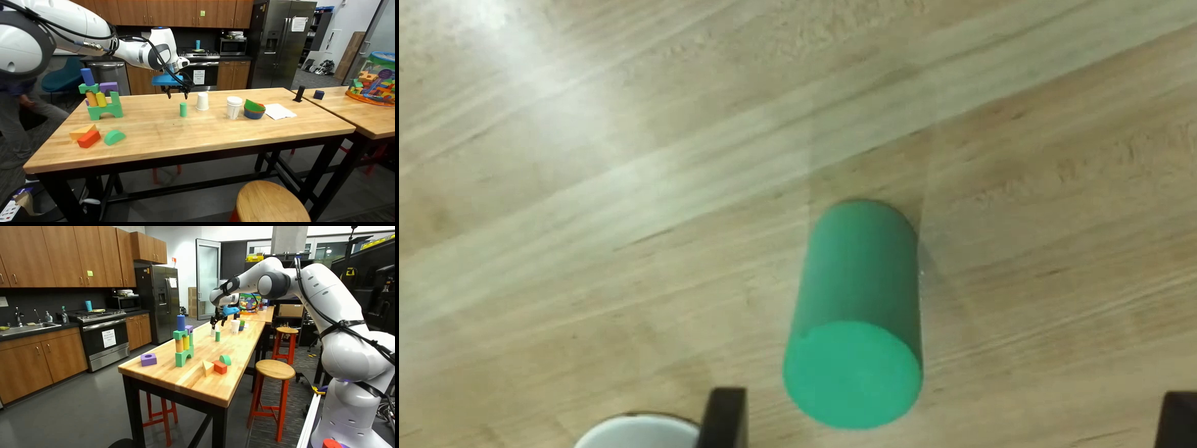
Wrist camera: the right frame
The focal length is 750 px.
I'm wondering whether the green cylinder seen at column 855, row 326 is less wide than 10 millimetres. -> No.
